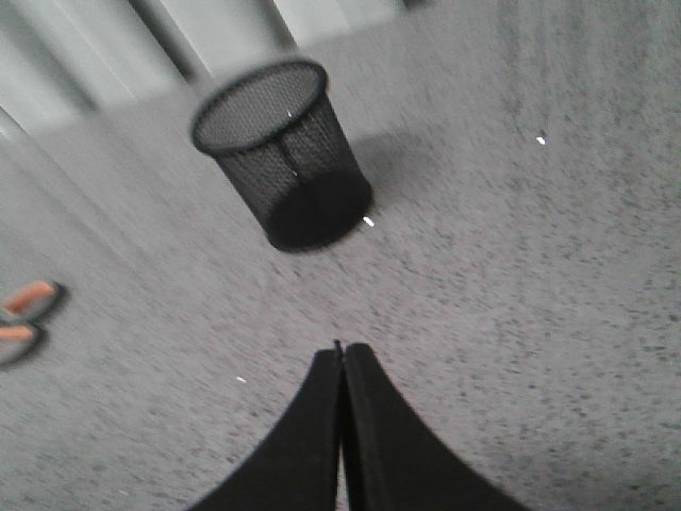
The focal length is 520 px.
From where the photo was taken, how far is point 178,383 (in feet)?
1.03

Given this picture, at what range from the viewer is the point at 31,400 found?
35.2 cm

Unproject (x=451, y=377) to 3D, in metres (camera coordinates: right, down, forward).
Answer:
(0.051, 0.063, 0.248)

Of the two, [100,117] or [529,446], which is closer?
[529,446]

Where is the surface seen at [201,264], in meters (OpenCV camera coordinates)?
(-0.104, 0.015, 0.381)

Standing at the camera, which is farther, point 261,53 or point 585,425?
point 261,53

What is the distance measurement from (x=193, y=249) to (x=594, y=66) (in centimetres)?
31.3

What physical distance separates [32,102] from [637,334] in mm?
749

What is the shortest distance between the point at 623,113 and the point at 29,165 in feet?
2.13

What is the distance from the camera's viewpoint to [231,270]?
363 millimetres

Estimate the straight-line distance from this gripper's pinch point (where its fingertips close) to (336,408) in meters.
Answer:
0.03

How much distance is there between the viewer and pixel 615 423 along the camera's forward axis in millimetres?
208

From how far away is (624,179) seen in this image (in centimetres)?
28.4

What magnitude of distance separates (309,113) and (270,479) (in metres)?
0.24

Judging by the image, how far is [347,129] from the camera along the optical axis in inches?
16.69

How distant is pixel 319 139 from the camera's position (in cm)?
29.8

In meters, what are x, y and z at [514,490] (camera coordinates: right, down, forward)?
(0.067, 0.097, 0.207)

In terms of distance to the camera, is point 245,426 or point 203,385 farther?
point 203,385

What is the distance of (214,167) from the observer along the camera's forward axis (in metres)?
0.47

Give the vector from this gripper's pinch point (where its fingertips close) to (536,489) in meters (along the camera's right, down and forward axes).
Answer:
(0.074, 0.063, 0.087)

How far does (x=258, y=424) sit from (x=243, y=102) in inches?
7.89

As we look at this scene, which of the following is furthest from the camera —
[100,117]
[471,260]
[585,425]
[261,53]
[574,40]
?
[100,117]

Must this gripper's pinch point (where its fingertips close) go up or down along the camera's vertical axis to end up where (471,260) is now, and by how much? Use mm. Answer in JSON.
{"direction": "up", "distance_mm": 23}

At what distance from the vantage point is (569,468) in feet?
0.67

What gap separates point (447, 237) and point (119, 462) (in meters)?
0.22

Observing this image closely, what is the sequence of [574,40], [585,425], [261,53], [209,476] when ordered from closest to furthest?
[585,425], [209,476], [574,40], [261,53]

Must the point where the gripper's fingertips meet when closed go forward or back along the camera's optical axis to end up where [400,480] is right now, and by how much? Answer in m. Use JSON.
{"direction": "back", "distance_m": 0.052}
